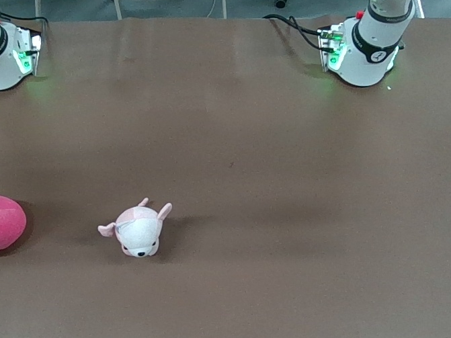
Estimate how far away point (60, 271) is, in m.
1.102
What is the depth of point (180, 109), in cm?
124.9
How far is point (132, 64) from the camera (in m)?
1.306
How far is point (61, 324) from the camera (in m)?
1.053
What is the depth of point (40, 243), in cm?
113.1
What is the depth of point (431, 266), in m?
1.090
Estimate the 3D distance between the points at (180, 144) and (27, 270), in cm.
52.2
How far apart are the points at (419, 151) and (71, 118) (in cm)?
96.4
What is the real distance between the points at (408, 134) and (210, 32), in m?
0.647
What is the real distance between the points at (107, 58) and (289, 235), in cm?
75.2
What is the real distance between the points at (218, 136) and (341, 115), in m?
0.354
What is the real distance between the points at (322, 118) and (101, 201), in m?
0.656
